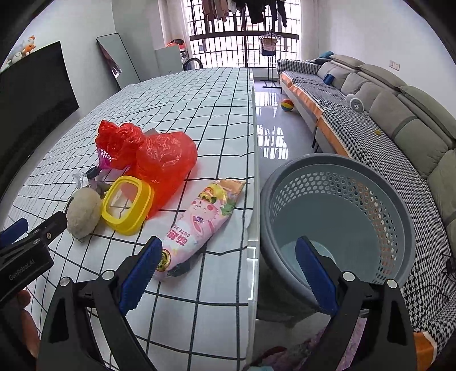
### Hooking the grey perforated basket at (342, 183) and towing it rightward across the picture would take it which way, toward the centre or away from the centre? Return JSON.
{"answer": "away from the centre"}

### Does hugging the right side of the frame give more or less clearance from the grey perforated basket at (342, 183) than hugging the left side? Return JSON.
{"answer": "less"}

